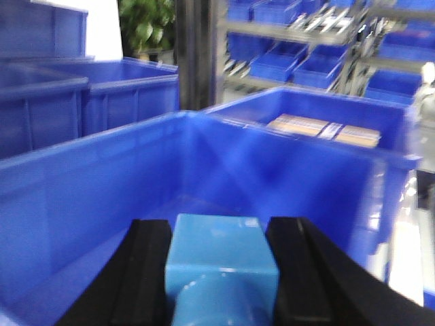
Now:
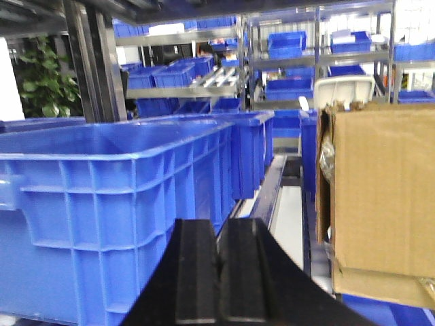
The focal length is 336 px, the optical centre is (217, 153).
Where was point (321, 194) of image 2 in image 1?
out of view
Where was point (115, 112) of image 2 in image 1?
[212, 79]
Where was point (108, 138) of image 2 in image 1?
[203, 134]
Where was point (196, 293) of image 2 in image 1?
on the gripper
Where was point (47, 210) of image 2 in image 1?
out of view
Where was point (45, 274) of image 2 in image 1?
out of view
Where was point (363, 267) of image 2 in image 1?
out of view
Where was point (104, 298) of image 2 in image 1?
out of view
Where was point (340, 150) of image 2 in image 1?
out of view
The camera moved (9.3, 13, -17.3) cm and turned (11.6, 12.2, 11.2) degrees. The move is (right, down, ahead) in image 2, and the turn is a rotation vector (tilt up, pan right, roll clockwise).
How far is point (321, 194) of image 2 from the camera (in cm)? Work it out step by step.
Match in image 1: out of view, so can't triangulate
Depth ≈ 35.7 cm
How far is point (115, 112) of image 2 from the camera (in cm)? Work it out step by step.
Match in image 1: (212, 79)
Lens distortion: small
Without the rotation = (212, 79) rotated by (-11.6, -12.2, -11.2) degrees = (132, 156)
Shift in y = 156 - 112 = 44 px
Pixels from centre = 156 - 153 = 3 px
Depth = (focal length · move down - pixels from centre · move ahead) / shift = (336 · 13 - 3 · (-17.3)) / 44 = (4368 - (-51.9)) / 44 = 4419.9 / 44 = 100.5 cm
